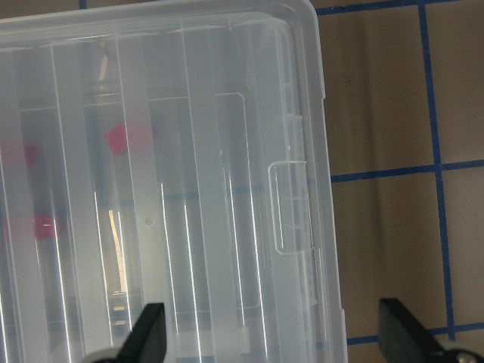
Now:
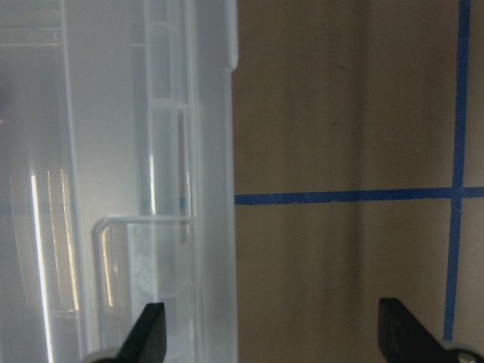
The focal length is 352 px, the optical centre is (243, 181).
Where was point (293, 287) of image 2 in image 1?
[339, 238]
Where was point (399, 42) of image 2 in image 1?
[389, 79]
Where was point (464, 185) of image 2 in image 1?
[442, 162]
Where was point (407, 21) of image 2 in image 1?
[393, 66]
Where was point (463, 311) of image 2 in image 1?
[454, 247]
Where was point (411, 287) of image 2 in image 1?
[417, 233]
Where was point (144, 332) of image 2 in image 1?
on the gripper
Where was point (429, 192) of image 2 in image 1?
[420, 169]
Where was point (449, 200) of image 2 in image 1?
[433, 173]
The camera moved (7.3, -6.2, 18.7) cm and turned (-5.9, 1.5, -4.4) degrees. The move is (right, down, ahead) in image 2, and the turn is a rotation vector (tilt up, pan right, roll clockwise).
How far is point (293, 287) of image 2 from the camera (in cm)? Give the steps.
In image 1: (339, 238)
Lens distortion: small
Corrected for the turn = (339, 238) rotated by (5.9, -1.5, 4.4) degrees = (325, 208)
Disparity in y = 208 − 287 = -79 px
Pixels from centre = 208 − 181 = 27 px
Depth = (focal length × move down − pixels from centre × move ahead) / disparity = (352 × (-6.2) − 27 × 18.7) / (-79) = (-2182.4 − 504.9) / (-79) = -2687.3 / (-79) = 34.0 cm
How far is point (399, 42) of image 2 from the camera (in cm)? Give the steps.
In image 1: (389, 79)
Lens distortion: small
Corrected for the turn = (389, 79) rotated by (5.9, -1.5, 4.4) degrees = (392, 51)
Disparity in y = 51 − 42 = 9 px, too small to triangulate
Estimated depth ≈ 30.6 cm
